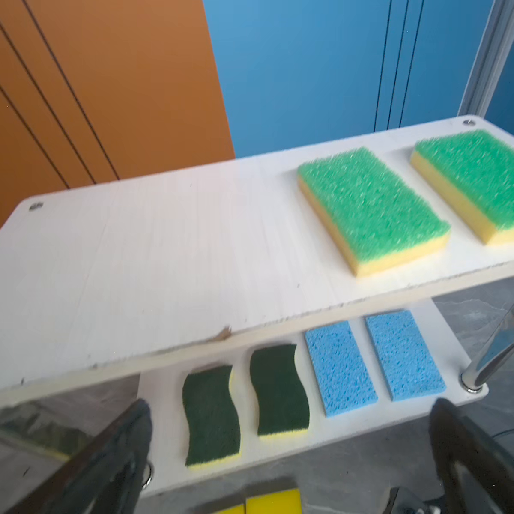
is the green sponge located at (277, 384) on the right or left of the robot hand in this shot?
Left
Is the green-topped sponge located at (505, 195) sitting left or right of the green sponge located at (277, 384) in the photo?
Right
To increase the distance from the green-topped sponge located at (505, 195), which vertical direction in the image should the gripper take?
Down
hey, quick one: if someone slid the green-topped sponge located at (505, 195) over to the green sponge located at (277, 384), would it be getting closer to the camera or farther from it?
Farther
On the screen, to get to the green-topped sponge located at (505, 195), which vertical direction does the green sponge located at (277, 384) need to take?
Up
